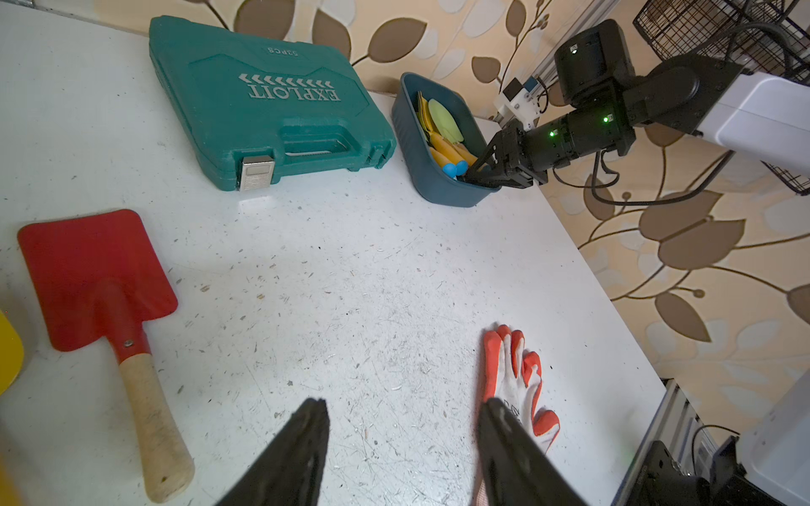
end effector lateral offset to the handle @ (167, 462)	left by 138 mm
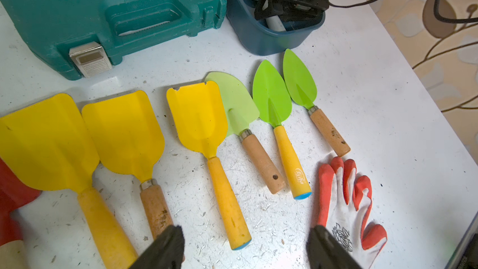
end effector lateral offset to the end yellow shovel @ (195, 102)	left by 70 mm
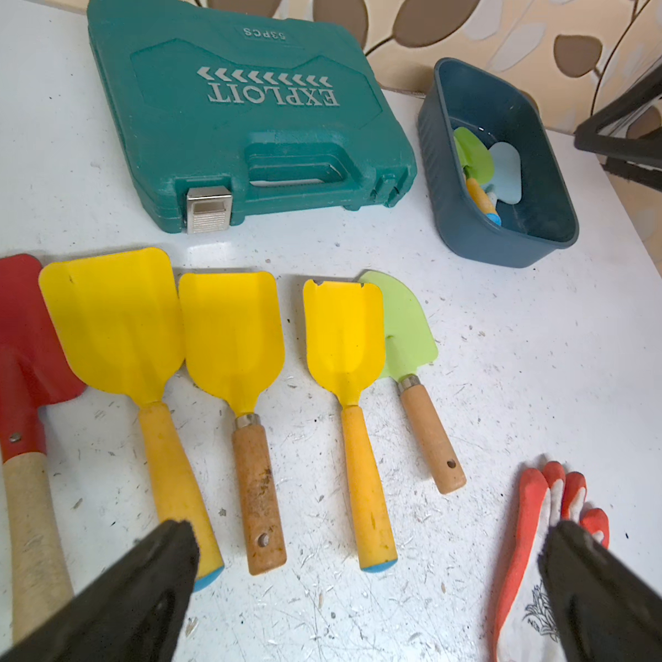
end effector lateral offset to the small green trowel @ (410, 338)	right by 37 mm
